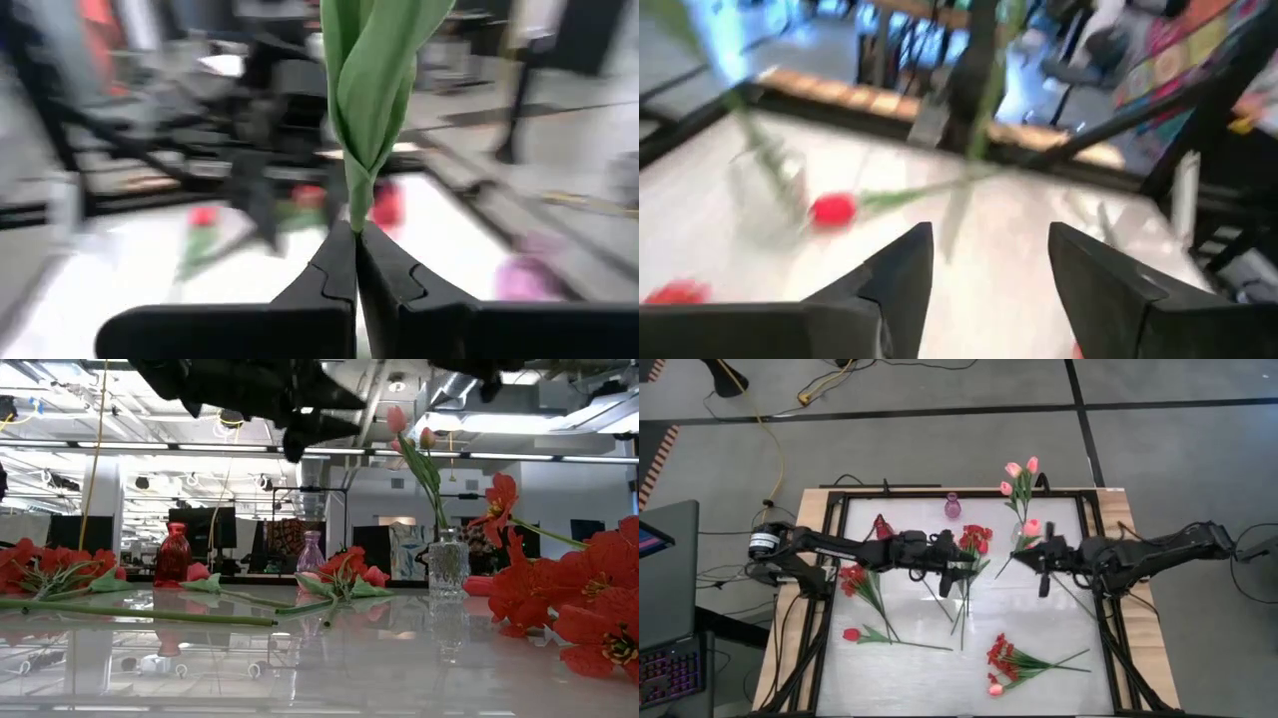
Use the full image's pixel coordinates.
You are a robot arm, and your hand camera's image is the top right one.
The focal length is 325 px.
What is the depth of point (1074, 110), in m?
3.18
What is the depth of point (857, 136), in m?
0.53
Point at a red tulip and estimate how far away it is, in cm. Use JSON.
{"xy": [834, 209], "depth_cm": 35.6}
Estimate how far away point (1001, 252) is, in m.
0.40
